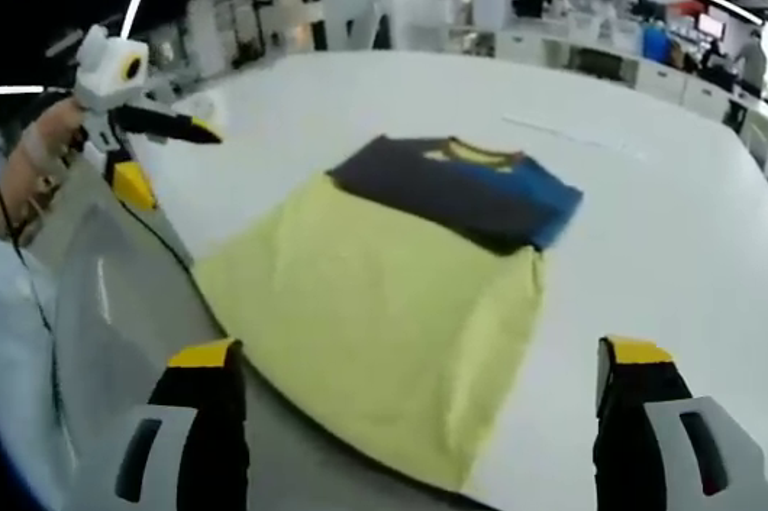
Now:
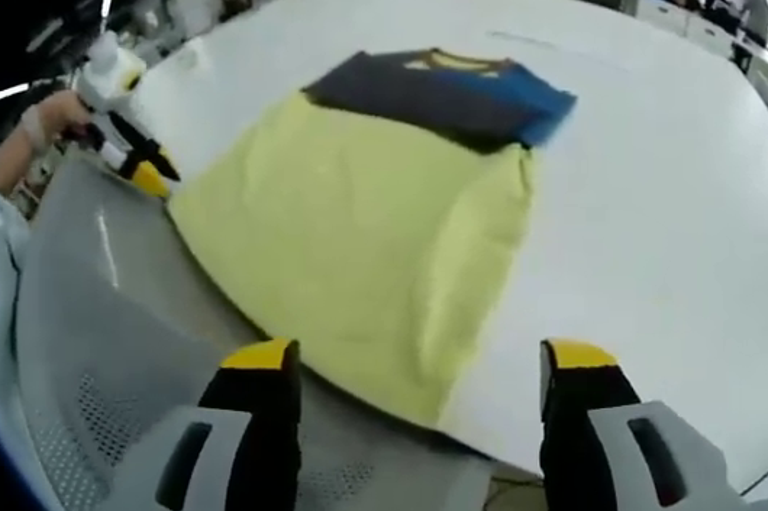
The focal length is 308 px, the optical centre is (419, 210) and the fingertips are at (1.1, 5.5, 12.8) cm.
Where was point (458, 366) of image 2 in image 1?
[479, 443]
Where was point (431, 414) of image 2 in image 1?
[455, 480]
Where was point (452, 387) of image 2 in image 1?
[475, 460]
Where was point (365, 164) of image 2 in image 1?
[391, 259]
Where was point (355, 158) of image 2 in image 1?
[380, 250]
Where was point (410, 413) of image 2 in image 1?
[436, 479]
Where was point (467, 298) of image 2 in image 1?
[487, 385]
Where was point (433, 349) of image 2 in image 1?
[458, 425]
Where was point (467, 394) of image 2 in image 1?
[487, 467]
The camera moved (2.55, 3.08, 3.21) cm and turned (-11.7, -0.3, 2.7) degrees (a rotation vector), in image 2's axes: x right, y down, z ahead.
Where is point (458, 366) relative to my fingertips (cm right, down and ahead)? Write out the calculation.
In image 1: (479, 443)
Lens distortion: too large to triangulate
Depth ≈ 16.0 cm
Right of the camera ≈ 2.3 cm
Down from the camera ≈ 9.1 cm
From the fingertips = (right, down, depth) − fingertips = (2.3, 9.1, 16.0) − (1.1, 5.5, 12.8) = (1.2, 3.6, 3.2) cm
If I closed now, would that point be between the fingertips? no
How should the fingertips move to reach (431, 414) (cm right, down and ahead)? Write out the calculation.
In image 1: (455, 480)
Lens distortion: too large to triangulate
Depth ≈ 14.1 cm
Right of the camera ≈ 0.7 cm
Down from the camera ≈ 11.2 cm
From the fingertips = (right, down, depth) − fingertips = (0.7, 11.2, 14.1) − (1.1, 5.5, 12.8) = (-0.4, 5.7, 1.3) cm
If I closed now, would that point be between the fingertips? no
